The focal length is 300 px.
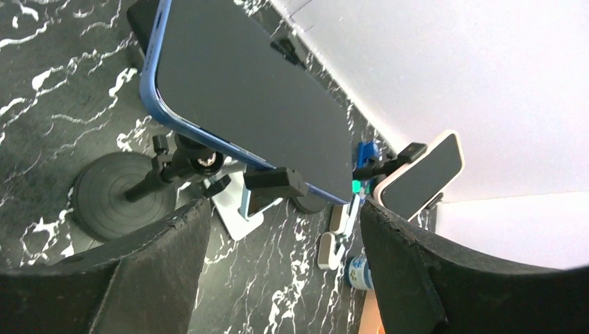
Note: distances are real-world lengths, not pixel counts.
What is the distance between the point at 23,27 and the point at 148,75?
0.356 m

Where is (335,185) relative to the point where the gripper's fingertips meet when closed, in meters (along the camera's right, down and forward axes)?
(0.030, -0.008, 0.032)

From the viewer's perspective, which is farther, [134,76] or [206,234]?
[134,76]

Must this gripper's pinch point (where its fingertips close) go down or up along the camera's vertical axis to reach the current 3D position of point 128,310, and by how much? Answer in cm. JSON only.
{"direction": "down", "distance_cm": 1.7}

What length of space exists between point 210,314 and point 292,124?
349mm

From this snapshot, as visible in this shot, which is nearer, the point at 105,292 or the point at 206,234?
the point at 105,292

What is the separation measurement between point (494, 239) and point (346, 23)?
2.375ft

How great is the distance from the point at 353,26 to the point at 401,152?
0.350m

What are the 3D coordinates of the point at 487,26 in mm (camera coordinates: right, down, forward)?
(363, -262, 541)

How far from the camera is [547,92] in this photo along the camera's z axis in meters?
0.609

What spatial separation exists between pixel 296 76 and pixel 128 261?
0.420ft

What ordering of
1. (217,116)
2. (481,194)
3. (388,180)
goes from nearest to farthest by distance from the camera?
(217,116) → (388,180) → (481,194)

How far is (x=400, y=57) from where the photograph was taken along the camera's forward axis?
642mm

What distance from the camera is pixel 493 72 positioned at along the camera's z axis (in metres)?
0.608

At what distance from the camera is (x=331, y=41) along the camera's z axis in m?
0.661

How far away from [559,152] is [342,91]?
543 mm

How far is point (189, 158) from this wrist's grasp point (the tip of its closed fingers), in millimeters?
77

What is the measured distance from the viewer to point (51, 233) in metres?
0.307

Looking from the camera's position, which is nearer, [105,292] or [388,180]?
[105,292]

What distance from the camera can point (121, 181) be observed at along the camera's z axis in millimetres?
353

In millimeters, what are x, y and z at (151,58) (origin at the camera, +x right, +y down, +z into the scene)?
(-45, -36, 97)

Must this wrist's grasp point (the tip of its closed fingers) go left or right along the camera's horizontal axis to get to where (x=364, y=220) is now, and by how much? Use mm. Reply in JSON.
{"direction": "right", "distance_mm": 38}

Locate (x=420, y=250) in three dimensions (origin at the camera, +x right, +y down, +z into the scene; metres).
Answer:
(0.037, 0.022, 0.084)

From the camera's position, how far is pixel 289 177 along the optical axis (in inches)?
5.15

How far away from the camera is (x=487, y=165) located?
2.700 feet

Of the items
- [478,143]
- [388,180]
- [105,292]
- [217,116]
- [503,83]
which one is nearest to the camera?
[105,292]

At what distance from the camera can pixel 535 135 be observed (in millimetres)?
696
